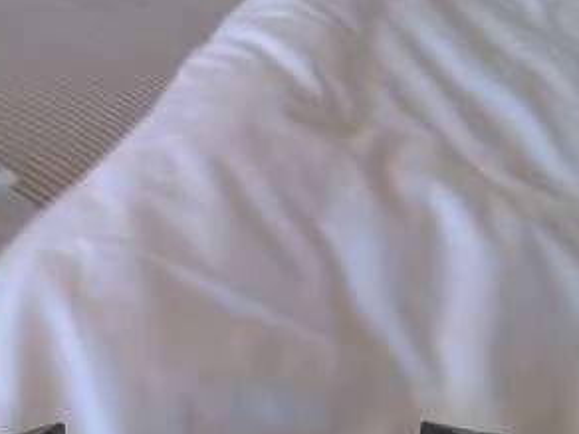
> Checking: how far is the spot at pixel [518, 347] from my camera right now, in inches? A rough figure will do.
Around 15 in.
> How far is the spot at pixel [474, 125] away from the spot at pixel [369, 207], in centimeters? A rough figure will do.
That's roughly 18 cm.
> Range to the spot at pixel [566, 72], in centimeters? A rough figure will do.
About 68 cm.
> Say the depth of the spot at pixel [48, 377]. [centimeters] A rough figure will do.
27 cm from the camera.
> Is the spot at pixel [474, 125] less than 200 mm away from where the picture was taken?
No
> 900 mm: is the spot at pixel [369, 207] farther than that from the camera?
No
